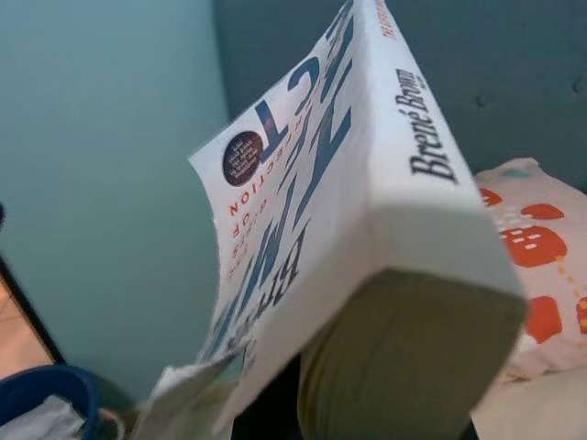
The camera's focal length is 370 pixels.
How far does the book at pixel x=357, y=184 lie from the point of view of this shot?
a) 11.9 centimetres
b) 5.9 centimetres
b)
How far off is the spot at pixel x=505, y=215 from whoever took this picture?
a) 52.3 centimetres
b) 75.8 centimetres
a)
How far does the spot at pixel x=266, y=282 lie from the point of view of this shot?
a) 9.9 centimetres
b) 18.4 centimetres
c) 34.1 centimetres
a)
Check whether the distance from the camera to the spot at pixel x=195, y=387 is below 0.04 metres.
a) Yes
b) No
b)
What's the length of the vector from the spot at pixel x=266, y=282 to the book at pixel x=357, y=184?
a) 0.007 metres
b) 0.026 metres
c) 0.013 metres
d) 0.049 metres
d)
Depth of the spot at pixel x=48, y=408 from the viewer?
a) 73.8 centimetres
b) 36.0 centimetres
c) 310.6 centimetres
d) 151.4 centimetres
a)
